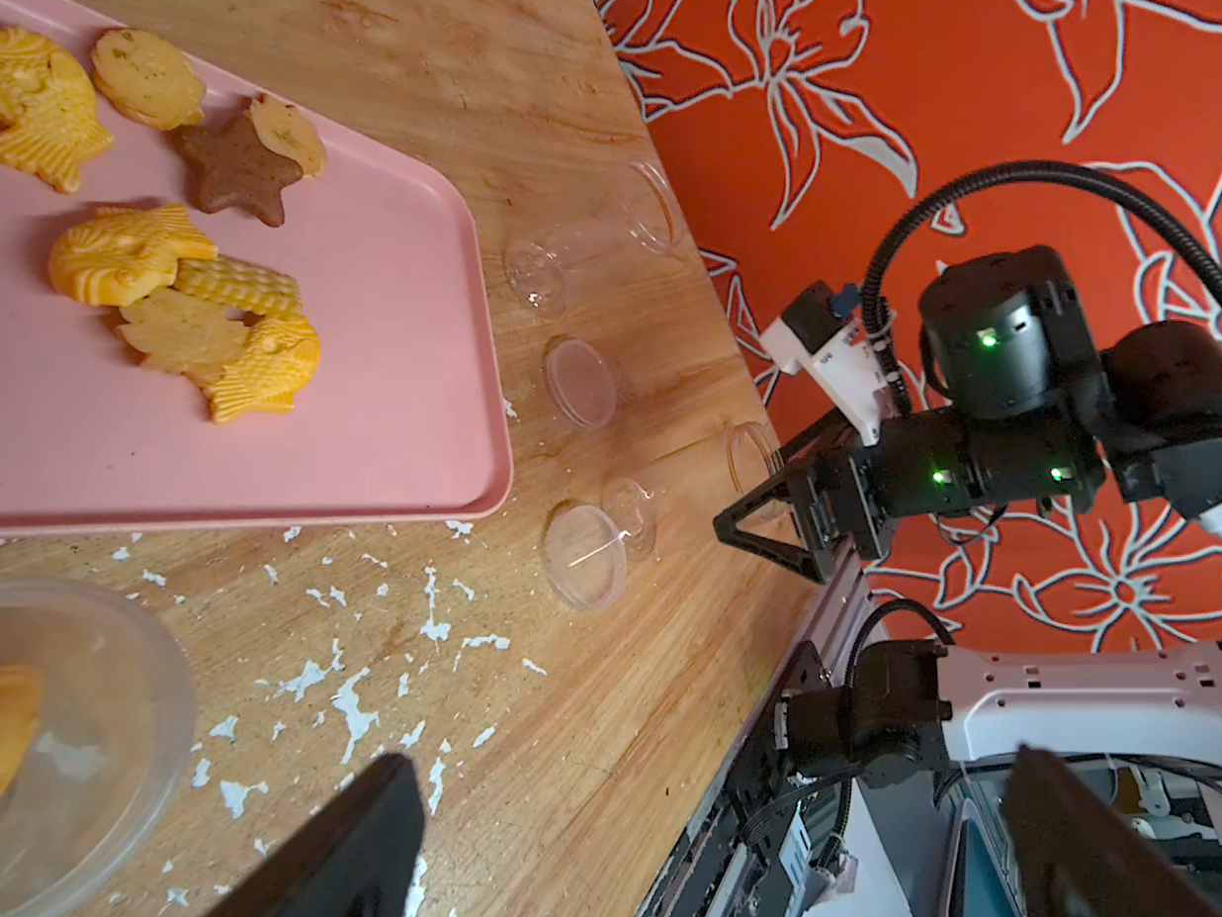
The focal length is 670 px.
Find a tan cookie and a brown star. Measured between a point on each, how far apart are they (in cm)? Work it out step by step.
Tan cookie: at (152, 87), depth ≈ 30.0 cm
Brown star: at (244, 177), depth ≈ 31.9 cm
Difference across the image ≈ 4.3 cm
Depth difference = 31.9 - 30.0 = 1.9 cm
Total distance = √(difference across the image² + depth difference²) = √(4.3² + 1.9²) = 4.7 cm
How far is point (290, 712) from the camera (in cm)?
27.9
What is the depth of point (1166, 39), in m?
0.617
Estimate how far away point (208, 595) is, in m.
0.269
